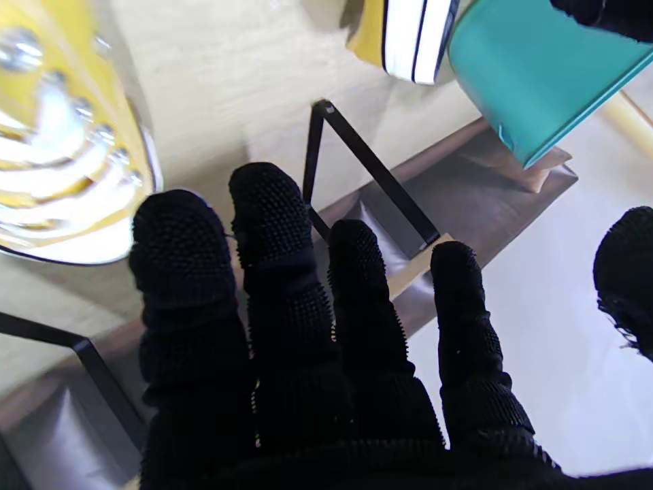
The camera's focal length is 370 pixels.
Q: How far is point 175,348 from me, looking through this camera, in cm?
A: 8.3 cm.
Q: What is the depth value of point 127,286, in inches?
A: 14.5 in.
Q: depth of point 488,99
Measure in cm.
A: 35.4 cm.
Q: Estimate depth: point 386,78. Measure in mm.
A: 353 mm.
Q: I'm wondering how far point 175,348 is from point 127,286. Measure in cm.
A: 32.3 cm.
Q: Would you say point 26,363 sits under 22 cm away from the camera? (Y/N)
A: N.
